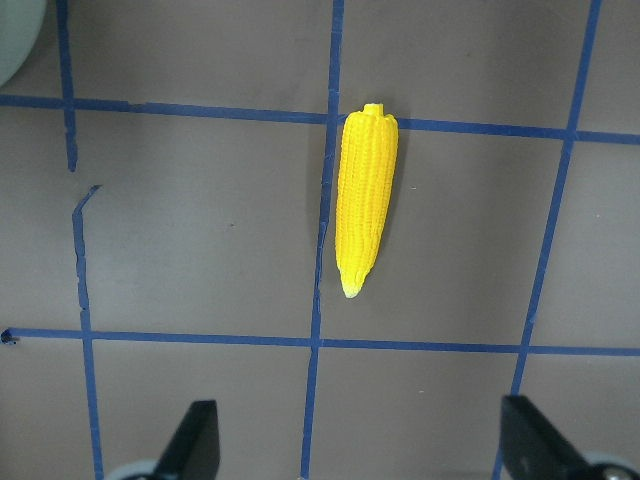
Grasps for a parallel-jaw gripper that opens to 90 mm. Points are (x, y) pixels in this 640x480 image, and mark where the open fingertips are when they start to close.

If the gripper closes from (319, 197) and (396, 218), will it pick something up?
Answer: Yes

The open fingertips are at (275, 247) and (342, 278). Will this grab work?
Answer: No

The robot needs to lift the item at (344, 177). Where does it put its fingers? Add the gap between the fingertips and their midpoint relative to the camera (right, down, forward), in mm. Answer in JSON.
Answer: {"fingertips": [[324, 202], [395, 207]], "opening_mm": 69, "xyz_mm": [38, -35, 450]}

